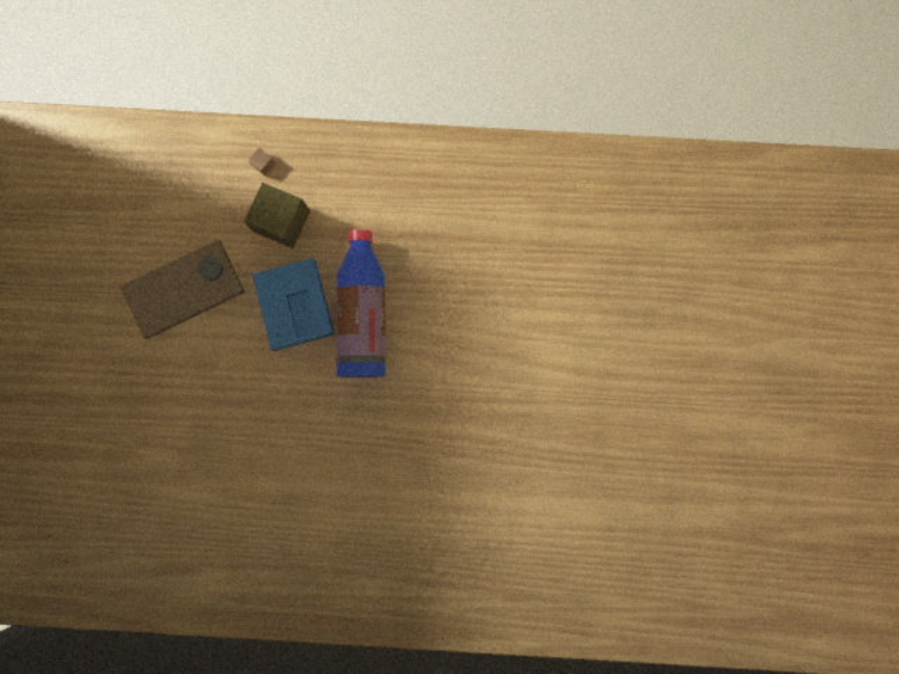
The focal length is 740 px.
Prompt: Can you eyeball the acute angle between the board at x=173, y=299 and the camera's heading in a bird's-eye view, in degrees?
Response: roughly 65°

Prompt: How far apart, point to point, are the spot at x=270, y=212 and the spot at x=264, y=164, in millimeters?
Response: roughly 80 millimetres

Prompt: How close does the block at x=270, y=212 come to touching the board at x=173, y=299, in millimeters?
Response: roughly 43 millimetres

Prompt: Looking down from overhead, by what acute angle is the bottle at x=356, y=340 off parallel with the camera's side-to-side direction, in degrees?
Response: roughly 89°

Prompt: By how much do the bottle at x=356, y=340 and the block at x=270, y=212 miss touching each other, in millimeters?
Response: roughly 63 millimetres

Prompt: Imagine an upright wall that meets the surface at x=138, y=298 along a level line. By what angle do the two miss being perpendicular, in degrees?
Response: roughly 0°

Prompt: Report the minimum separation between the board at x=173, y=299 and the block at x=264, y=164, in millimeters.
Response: roughly 101 millimetres

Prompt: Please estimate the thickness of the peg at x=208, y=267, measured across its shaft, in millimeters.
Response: roughly 29 millimetres

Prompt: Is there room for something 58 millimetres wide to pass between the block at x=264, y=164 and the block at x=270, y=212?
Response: no

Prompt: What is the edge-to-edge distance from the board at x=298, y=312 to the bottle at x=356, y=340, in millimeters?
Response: roughly 8 millimetres

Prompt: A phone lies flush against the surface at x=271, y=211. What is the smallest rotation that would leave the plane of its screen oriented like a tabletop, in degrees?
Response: roughly 0°

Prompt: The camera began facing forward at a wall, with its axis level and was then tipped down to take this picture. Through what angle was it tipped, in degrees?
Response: roughly 84°

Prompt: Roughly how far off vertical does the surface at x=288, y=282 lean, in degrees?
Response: roughly 90°

